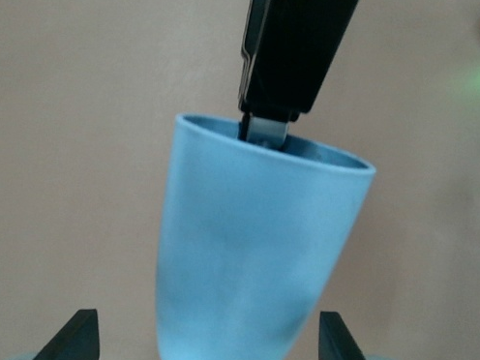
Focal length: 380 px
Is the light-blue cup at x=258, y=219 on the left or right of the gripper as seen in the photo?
right
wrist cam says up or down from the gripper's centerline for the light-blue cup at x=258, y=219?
up
